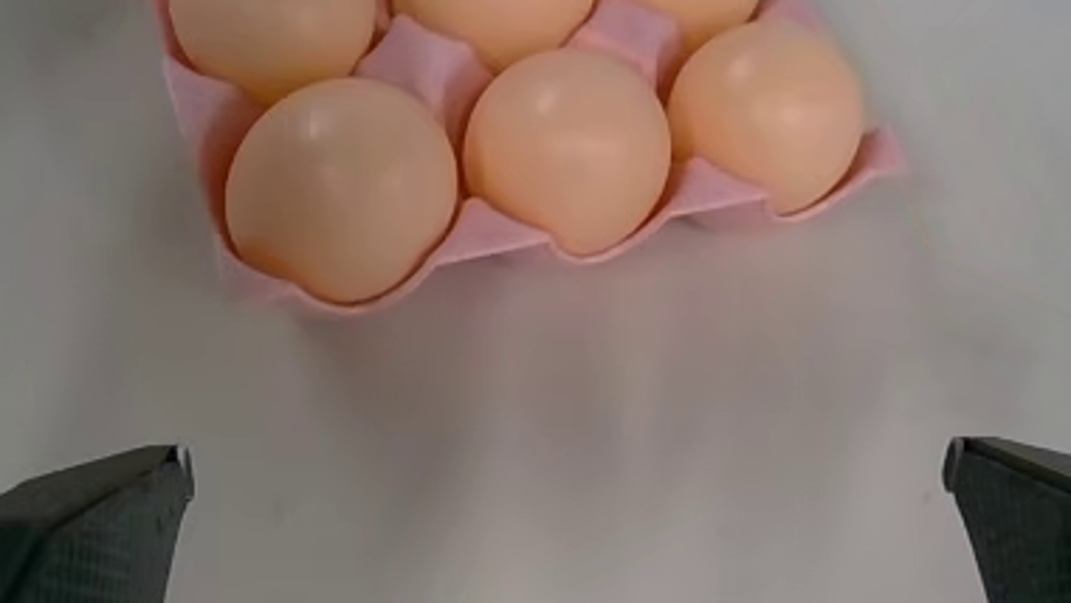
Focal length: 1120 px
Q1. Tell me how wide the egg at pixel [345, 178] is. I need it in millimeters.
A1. 36

